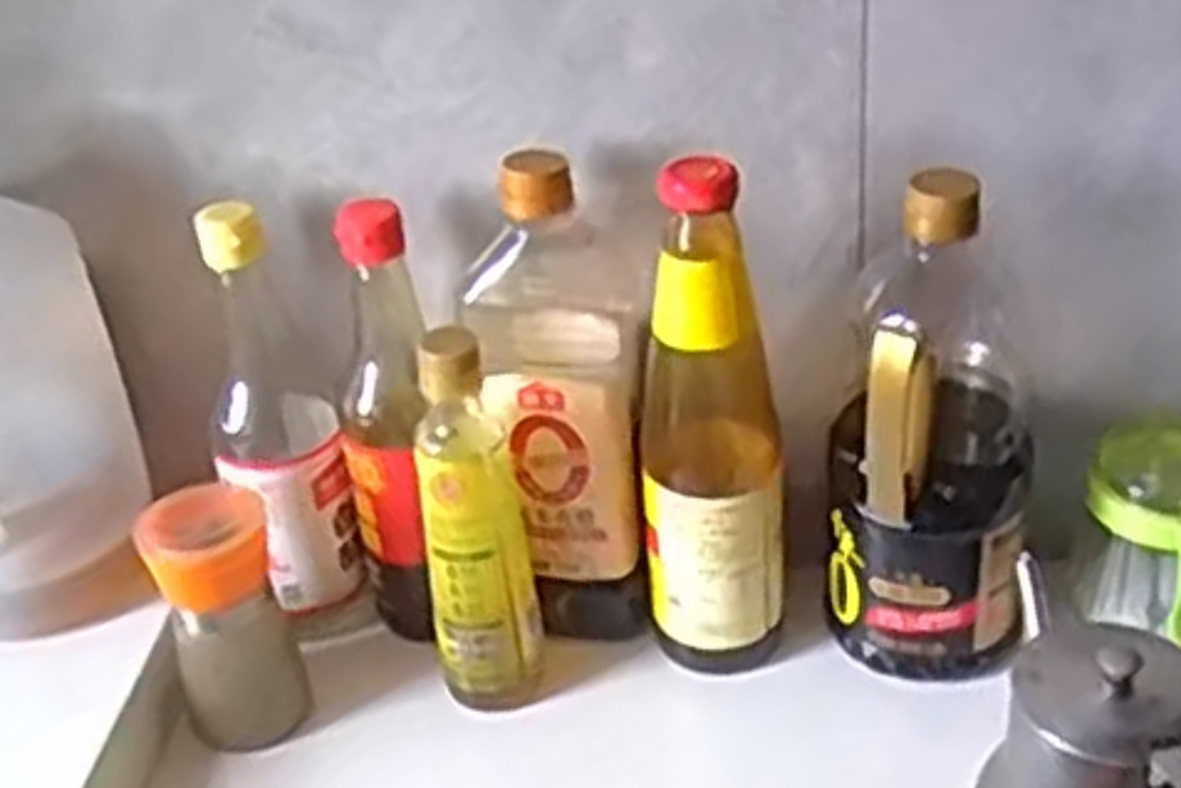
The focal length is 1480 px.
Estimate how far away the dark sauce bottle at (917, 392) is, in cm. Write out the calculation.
Edges: (940, 166), (926, 680)
Actual size ≈ 25.8 cm
Size in the image = √((940 − 926)² + (680 − 166)²) = 514 px
Depth = focal length × actual size ÷ size in the image = 1480 × 25.8 ÷ 514 = 74.3 cm
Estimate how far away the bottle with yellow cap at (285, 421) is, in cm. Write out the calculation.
Edges: (228, 200), (317, 642)
Actual size ≈ 23.9 cm
Size in the image = √((317 − 228)² + (642 − 200)²) = 451 px
Depth = focal length × actual size ÷ size in the image = 1480 × 23.9 ÷ 451 = 78.4 cm
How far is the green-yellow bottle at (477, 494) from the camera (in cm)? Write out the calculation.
Edges: (446, 324), (500, 710)
Actual size ≈ 19.3 cm
Size in the image = √((500 − 446)² + (710 − 324)²) = 390 px
Depth = focal length × actual size ÷ size in the image = 1480 × 19.3 ÷ 390 = 73.2 cm
